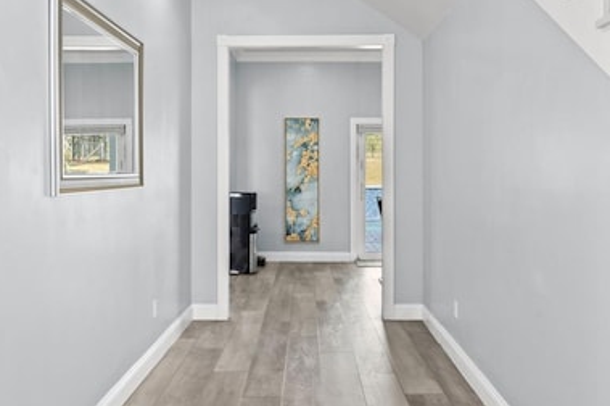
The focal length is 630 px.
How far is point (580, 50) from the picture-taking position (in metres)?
2.02

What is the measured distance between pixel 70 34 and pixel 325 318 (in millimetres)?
3189

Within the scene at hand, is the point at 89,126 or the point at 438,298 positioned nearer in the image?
the point at 89,126

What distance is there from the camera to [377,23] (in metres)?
4.78

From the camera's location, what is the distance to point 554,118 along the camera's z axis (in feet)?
7.40

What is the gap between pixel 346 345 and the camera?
13.6 feet

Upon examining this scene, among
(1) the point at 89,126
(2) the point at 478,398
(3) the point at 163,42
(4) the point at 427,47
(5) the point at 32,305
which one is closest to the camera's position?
(5) the point at 32,305

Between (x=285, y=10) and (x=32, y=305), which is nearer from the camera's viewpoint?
(x=32, y=305)

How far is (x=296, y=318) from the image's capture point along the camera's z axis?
4.94m

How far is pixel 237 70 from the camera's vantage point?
26.7ft

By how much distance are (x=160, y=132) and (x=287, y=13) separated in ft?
5.18

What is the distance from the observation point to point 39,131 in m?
2.10

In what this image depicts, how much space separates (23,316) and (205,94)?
306cm

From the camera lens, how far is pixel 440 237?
4222mm

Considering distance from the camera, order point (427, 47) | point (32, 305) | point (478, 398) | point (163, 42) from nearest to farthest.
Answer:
point (32, 305)
point (478, 398)
point (163, 42)
point (427, 47)

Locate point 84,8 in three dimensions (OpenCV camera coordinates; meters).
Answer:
(-0.87, -0.77, 2.47)

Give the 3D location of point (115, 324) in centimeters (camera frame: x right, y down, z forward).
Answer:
(-89, 57, 297)

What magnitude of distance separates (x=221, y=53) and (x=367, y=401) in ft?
9.40

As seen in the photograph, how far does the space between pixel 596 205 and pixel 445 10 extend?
92.0 inches

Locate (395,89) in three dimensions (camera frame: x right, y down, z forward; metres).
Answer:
(0.69, -0.87, 4.82)

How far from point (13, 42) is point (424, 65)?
342cm

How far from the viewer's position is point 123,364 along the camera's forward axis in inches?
123

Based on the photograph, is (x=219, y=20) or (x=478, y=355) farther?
(x=219, y=20)
